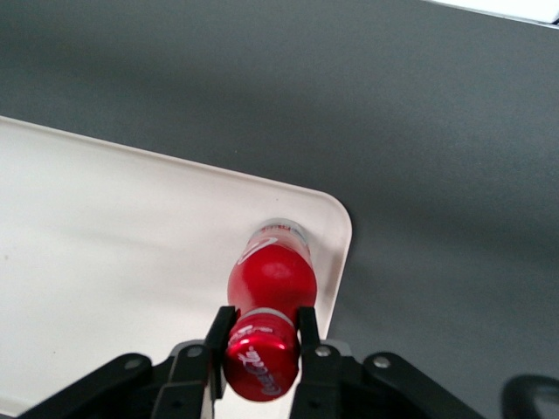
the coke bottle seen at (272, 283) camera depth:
15.9 centimeters
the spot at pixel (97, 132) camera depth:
30.8 centimeters
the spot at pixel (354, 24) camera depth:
29.8 centimeters
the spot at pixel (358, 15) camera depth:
29.7 centimeters
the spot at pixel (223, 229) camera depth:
30.6 centimeters
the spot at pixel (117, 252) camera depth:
30.9 centimeters
